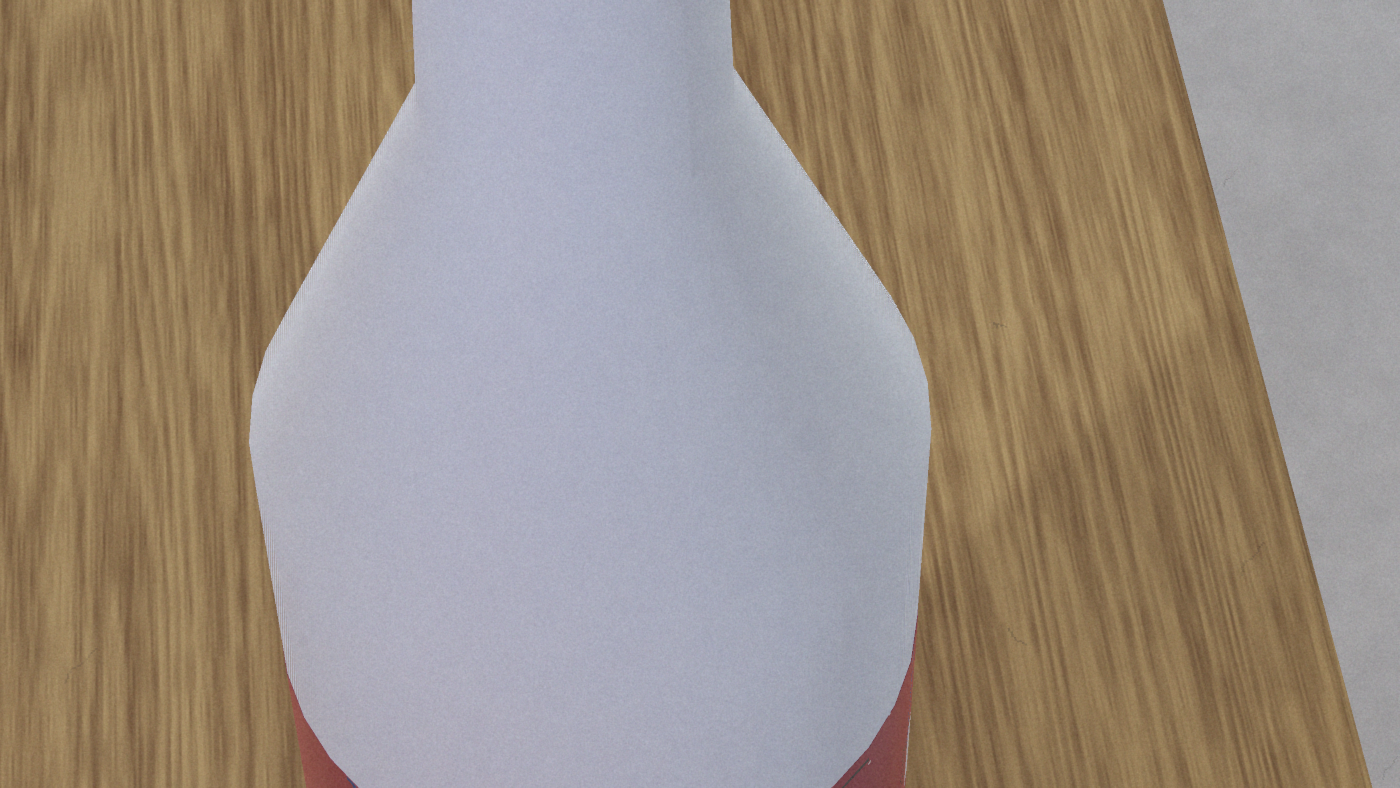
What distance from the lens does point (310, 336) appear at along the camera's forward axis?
1.233ft

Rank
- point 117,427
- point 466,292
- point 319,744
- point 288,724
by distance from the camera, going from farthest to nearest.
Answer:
point 117,427 → point 288,724 → point 319,744 → point 466,292

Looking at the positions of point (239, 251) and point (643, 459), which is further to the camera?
point (239, 251)

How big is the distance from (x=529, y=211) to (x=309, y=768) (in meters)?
0.105

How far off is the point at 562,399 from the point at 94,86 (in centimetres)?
34.9

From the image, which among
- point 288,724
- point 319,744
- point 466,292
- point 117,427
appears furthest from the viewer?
point 117,427

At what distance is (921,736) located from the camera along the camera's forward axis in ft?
1.929

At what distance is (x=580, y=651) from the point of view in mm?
368

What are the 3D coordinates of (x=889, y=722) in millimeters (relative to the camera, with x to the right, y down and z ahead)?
(22, 38, 413)

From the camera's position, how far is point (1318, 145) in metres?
1.676

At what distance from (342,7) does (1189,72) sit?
1.060 meters

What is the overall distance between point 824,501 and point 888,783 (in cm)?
6.5

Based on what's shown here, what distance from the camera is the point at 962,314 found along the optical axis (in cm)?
64.5

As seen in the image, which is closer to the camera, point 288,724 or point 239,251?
point 288,724

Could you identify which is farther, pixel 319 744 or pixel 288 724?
pixel 288 724

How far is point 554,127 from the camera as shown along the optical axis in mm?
335

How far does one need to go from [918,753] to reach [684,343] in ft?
0.800

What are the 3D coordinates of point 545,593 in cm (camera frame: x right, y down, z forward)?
(-1.6, 2.1, 36.5)

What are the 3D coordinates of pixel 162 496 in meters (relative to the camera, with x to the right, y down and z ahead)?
(-0.094, 0.018, 0.620)

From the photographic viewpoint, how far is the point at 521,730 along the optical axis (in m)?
0.377

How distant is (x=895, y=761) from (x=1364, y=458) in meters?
1.165

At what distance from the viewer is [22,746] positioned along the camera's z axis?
588 millimetres

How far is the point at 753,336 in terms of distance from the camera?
35.9 centimetres
